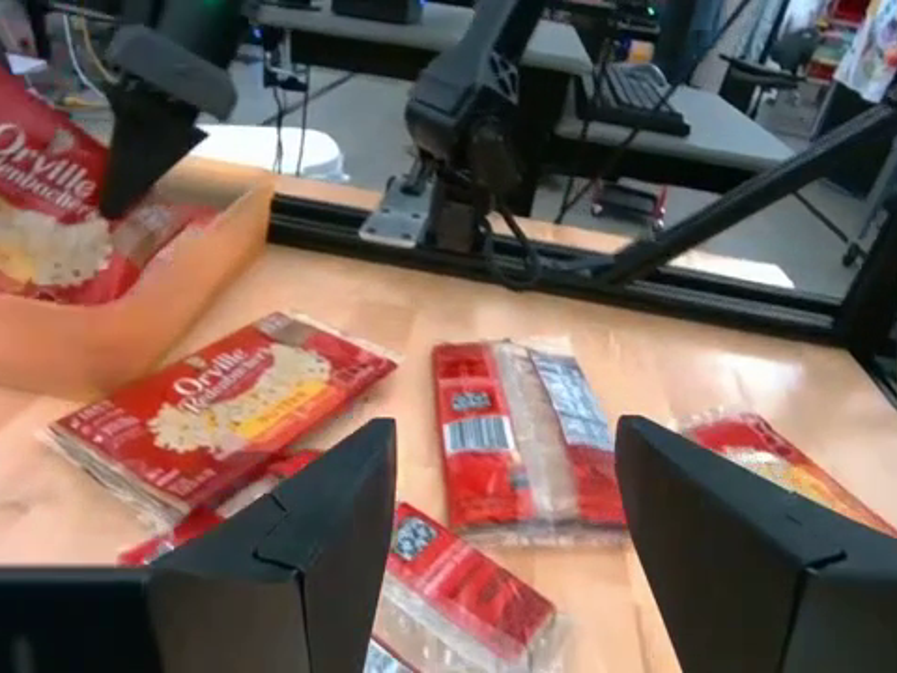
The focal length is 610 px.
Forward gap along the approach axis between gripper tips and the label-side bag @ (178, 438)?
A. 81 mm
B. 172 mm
B.
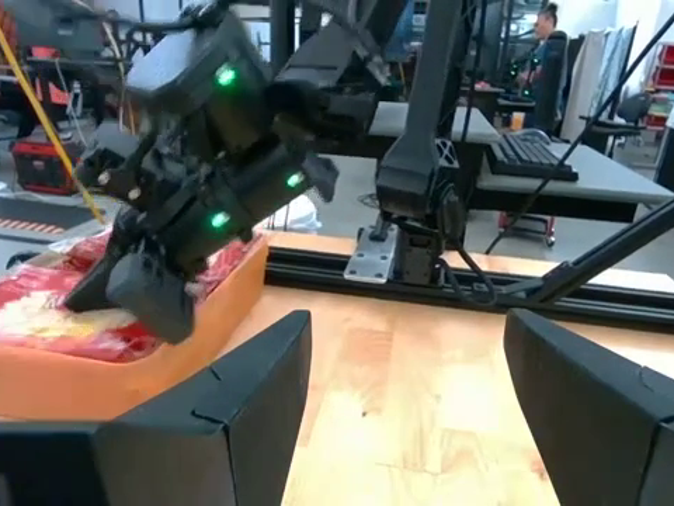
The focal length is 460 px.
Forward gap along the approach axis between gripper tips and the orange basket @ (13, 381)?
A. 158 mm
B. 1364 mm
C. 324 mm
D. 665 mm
A.
